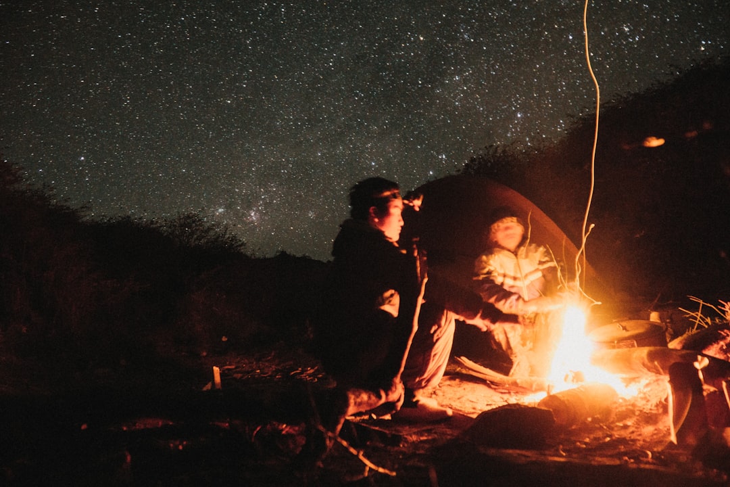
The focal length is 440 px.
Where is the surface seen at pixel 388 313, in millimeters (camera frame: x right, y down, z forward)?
(162, 487, 3051)

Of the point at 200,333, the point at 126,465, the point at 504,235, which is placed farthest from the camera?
the point at 200,333

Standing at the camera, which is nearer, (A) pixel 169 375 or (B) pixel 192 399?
(B) pixel 192 399

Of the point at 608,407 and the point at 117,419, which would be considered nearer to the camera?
the point at 117,419

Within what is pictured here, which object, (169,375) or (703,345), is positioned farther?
(169,375)

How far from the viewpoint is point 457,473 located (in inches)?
92.1

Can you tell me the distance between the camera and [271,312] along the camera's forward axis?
1180 centimetres

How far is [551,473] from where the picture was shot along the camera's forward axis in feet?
7.45

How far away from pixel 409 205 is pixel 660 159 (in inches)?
264

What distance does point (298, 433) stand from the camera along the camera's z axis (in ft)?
10.2

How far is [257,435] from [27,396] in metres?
1.47

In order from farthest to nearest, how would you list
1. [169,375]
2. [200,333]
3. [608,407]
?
[200,333], [169,375], [608,407]

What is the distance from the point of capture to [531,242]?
7.33 meters

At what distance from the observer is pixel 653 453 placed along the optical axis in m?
2.73

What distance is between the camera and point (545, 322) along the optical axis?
5.27 metres

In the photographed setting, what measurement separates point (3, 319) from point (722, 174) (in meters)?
13.2

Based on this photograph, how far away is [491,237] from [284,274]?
7.82 meters

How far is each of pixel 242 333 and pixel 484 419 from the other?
28.3 feet

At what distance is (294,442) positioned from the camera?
119 inches

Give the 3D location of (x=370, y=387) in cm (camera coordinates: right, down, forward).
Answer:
(3, 84, 257)

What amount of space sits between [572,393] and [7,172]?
1132 cm

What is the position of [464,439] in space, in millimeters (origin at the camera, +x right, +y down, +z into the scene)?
(693, 1373, 3064)

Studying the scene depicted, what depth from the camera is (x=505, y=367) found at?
19.0 ft
